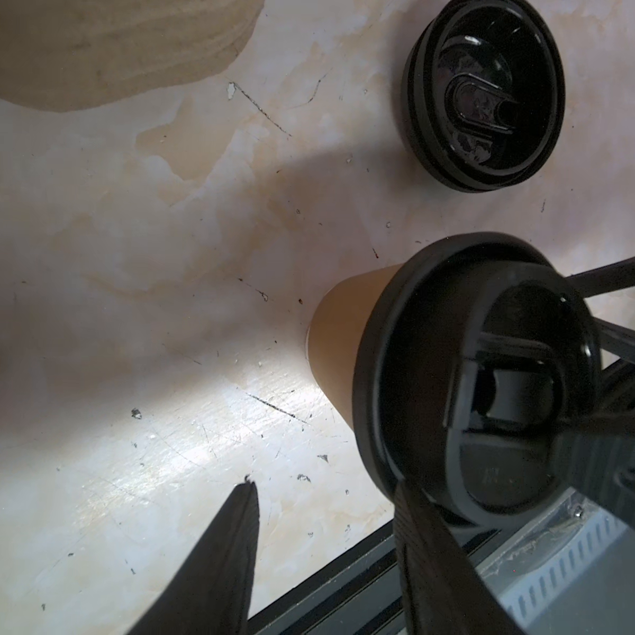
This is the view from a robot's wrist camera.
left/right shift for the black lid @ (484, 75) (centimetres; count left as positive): -9.2
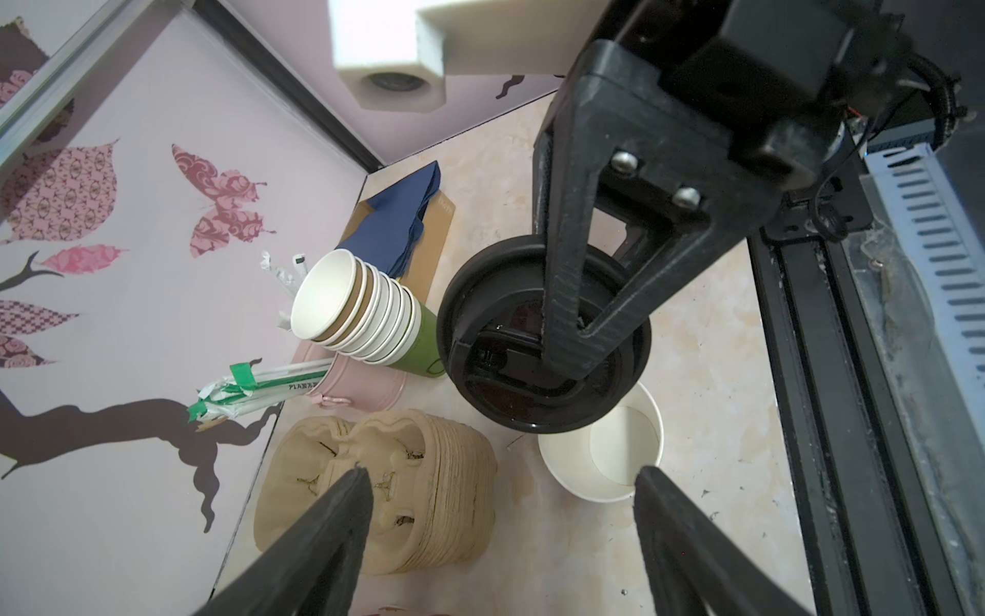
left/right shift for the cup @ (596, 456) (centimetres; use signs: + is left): -9.4
